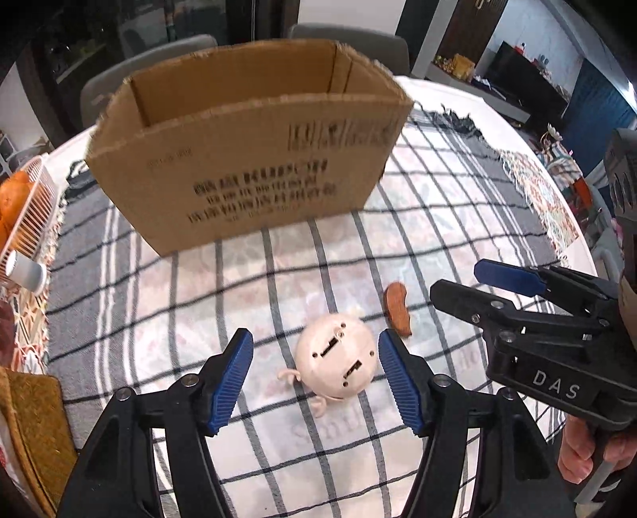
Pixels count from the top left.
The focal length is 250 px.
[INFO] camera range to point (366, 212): 27.5 cm
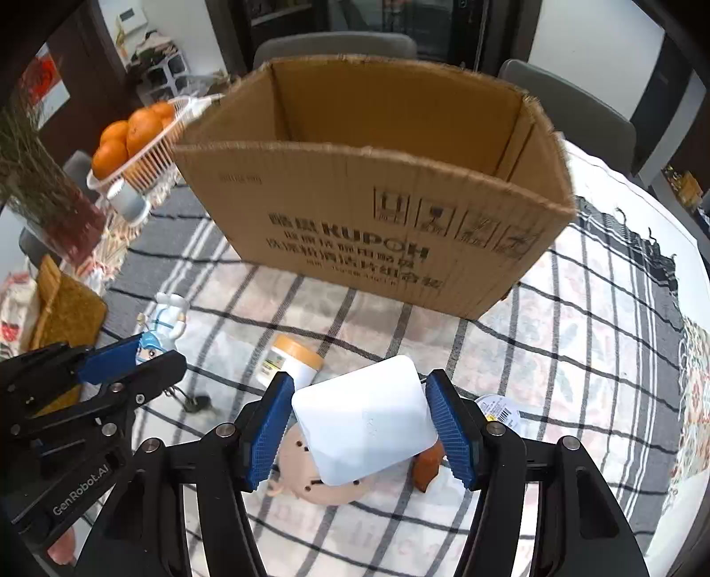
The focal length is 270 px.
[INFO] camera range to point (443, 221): 12.0 cm
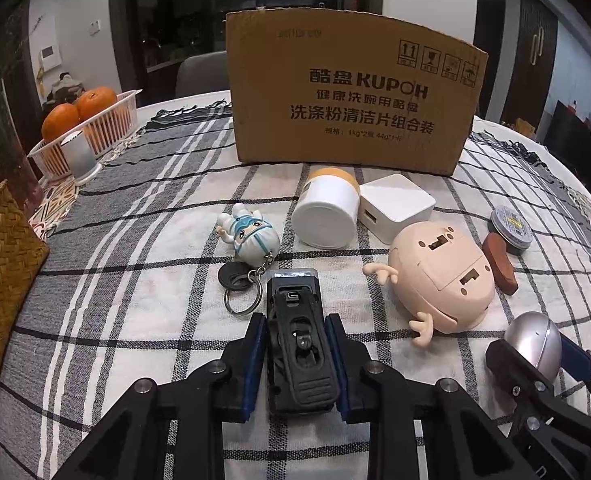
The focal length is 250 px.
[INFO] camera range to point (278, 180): 21.6 cm
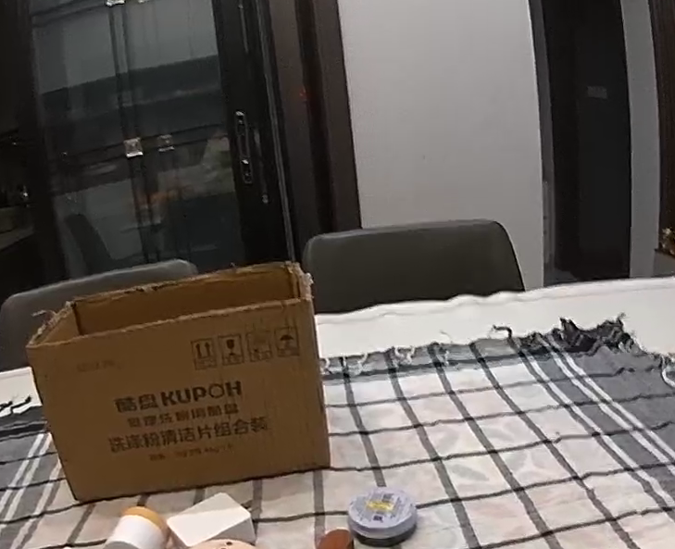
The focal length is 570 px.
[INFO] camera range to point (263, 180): 174.1 cm
